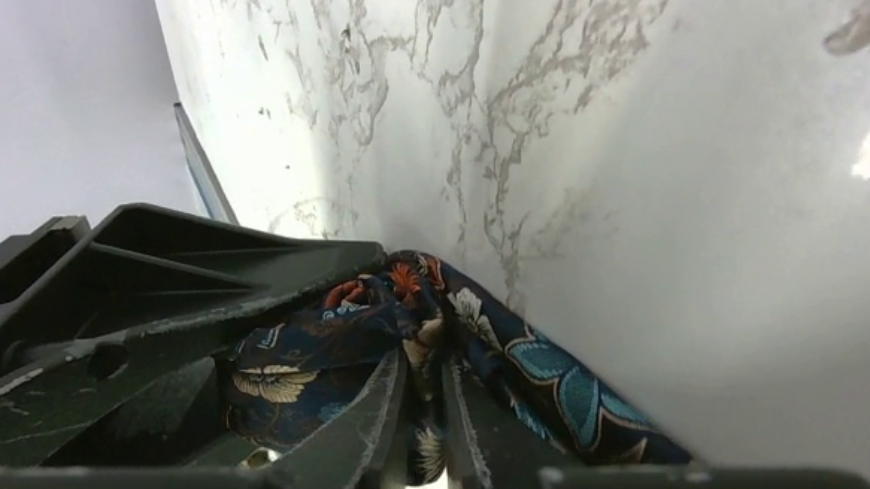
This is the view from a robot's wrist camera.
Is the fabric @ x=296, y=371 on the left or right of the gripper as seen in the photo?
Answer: left
